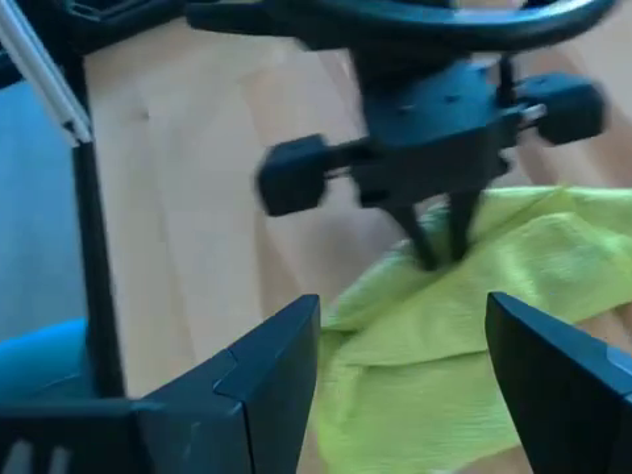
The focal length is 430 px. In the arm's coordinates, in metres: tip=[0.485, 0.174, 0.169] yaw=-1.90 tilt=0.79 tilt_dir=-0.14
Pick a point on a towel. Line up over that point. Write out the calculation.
Towel: pixel (410, 416)
Going straight down, the gripper lands at: (430, 376)
Error right in the image ≈ -0.013 m
Error up in the image ≈ -0.023 m
Image right, in the arm's axes = (cos(yaw), sin(yaw)) = (cos(-1.90), sin(-1.90)) = (-0.323, -0.946)
Image up, in the arm's axes = (-sin(yaw), cos(yaw)) = (0.946, -0.323)
Move = error right * image right + error up * image up = -0.013 * (-0.323, -0.946) + (-0.023) * (0.946, -0.323) = (-0.018, 0.020) m
Goal = tip + move = (0.485, 0.174) + (-0.018, 0.020) = (0.467, 0.194) m
Distance to move = sqrt((-0.018)^2 + 0.020^2) = 0.027 m
Already lined up (within 0.02 m)? 0.027 >= 0.02, so no
